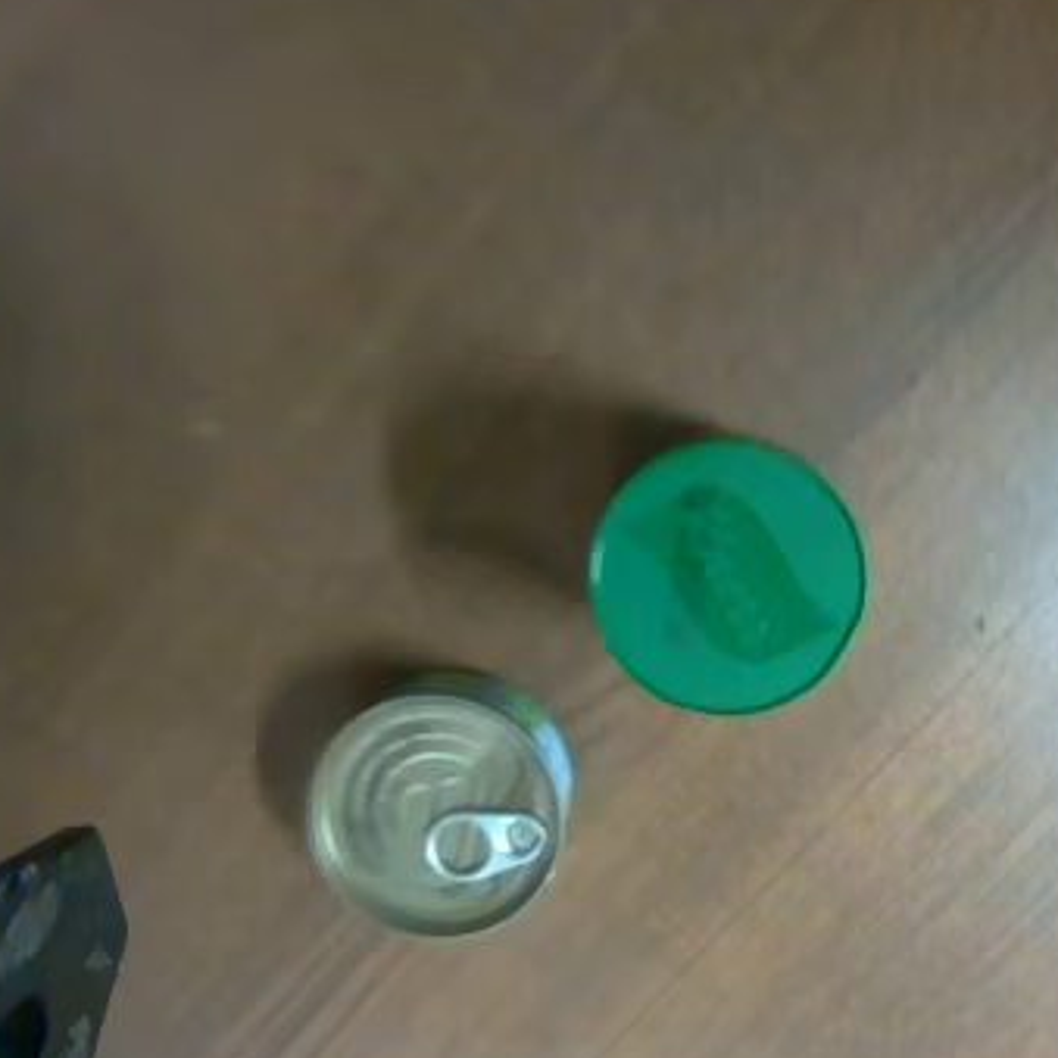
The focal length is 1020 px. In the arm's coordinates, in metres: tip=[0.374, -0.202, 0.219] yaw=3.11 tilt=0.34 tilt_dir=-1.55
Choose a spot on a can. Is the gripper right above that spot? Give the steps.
Can: at (444, 769)
Where the gripper would land: (659, 608)
Error right in the image: about -0.063 m
Error up in the image: about -0.058 m
Image right, in the arm's axes = (cos(yaw), sin(yaw)) = (cos(3.11), sin(3.11)) = (-1.000, 0.032)
Image up, in the arm's axes = (-sin(yaw), cos(yaw)) = (-0.032, -1.000)
Move = error right * image right + error up * image up = -0.063 * (-1.000, 0.032) + (-0.058) * (-0.032, -1.000) = (0.065, 0.056) m
New position = tip + move = (0.374, -0.202) + (0.065, 0.056) = (0.439, -0.146) m
Length of the move = sqrt(0.065^2 + 0.056^2) = 0.086 m
Lined up (within 0.02 m)? 0.086 >= 0.02, so no
